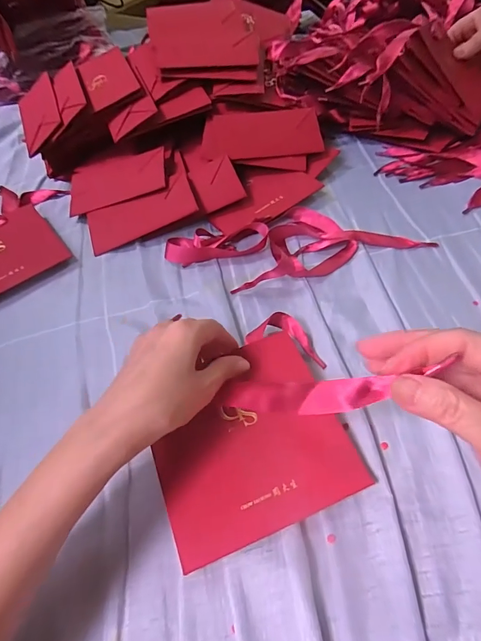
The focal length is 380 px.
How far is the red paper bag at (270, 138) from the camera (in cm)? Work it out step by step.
Edges: (202, 140), (320, 132)
Physical size ≈ 16.2 cm
Size in pixels = √((320 − 202)² + (140 − 132)²) = 118 px
Distance from the camera = focal length × physical size / size in pixels = 380 × 16.2 / 118 = 52.2 cm
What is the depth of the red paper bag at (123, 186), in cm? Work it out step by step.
Edges: (71, 194), (164, 164)
Physical size ≈ 12.9 cm
Size in pixels = √((164 − 71)² + (194 − 164)²) = 98 px
Distance from the camera = focal length × physical size / size in pixels = 380 × 12.9 / 98 = 50.0 cm
